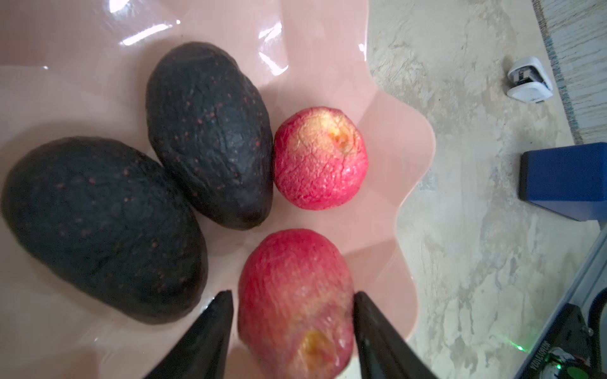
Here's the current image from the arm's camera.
If the goal is to get the dark oval avocado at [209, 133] farther from the photo's vertical midline, should I tap its right or left side?
a: right
b: left
=> a
If a crop mistakenly cut the dark oval avocado out of the photo, which half was kept, right or left?
a: left
b: right
=> b
